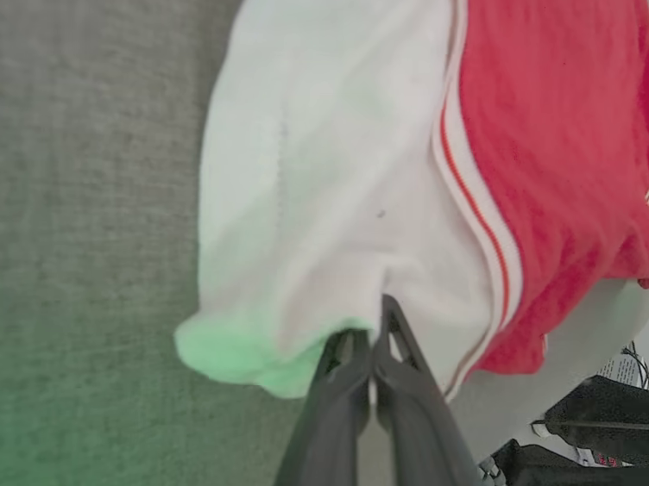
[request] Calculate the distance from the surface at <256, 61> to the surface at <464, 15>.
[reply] Looks like 8.3 centimetres.
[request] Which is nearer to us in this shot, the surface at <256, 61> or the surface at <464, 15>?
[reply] That's the surface at <256, 61>.
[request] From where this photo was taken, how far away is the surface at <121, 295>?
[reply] The surface at <121, 295> sits about 10.2 centimetres away.
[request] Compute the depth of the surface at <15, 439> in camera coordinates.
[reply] It's 9.4 centimetres away.
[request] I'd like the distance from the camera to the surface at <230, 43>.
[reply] Its depth is about 10.1 centimetres.
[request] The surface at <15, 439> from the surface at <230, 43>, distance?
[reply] roughly 9.7 centimetres
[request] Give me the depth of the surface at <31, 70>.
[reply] That's 8.7 centimetres.
